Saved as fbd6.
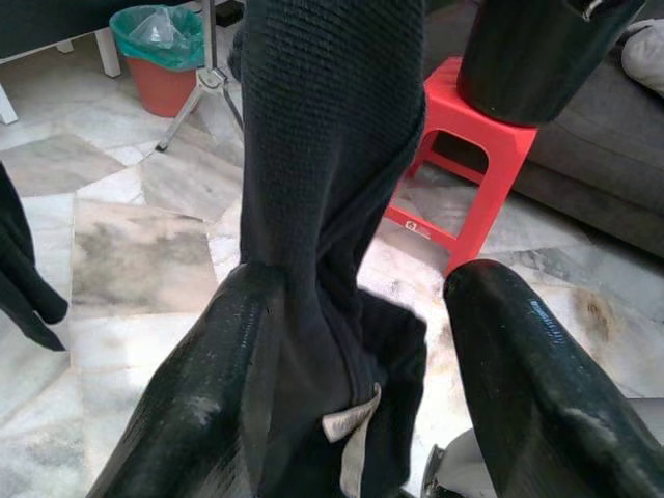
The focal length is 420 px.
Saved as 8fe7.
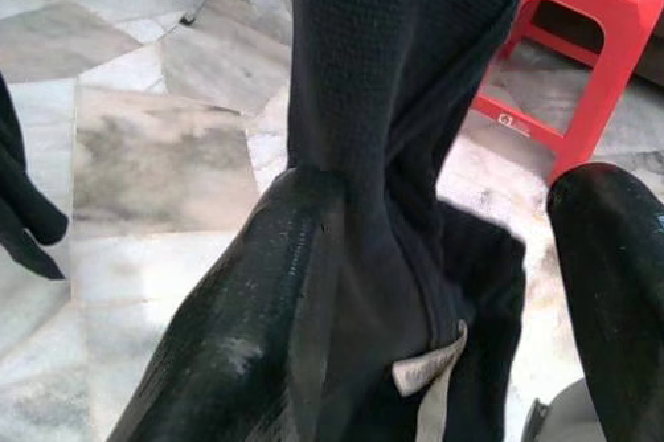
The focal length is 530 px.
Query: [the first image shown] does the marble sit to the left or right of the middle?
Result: left
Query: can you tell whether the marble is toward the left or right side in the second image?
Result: left
